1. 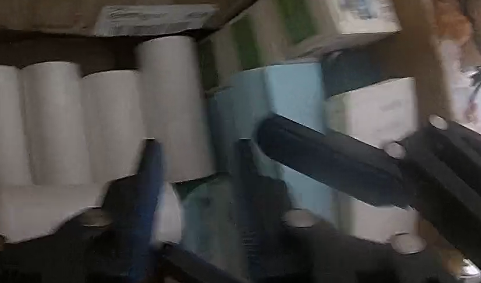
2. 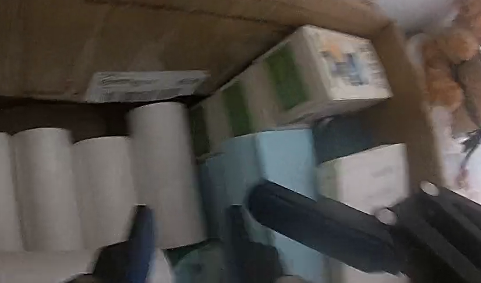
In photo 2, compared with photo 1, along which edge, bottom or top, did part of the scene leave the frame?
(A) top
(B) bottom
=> B
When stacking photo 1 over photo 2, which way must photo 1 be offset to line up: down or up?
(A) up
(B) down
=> B
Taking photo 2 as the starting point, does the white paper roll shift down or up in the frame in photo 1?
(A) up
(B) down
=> A
